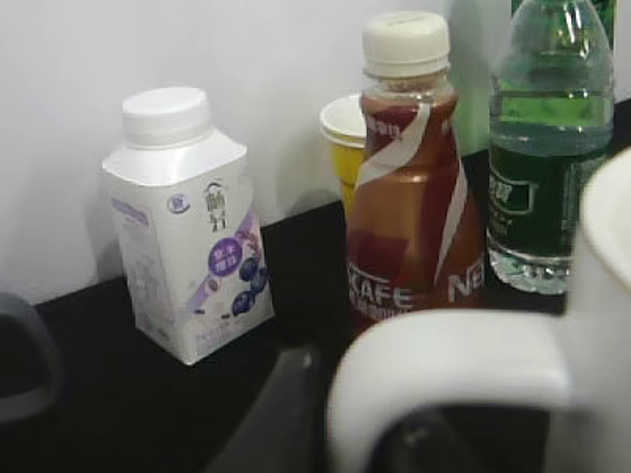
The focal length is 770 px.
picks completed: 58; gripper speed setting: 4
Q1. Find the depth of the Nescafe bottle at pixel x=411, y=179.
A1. About 28.6 cm.

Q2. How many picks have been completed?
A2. 58 picks

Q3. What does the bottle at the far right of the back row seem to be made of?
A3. It seems to be made of clear plastic.

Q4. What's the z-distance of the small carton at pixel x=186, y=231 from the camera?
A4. Looks like 34.1 cm.

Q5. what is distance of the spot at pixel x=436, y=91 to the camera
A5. Around 28.1 cm.

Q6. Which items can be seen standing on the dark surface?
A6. a carton, bottles, a paper cup and a mug

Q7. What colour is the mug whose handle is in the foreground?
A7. white

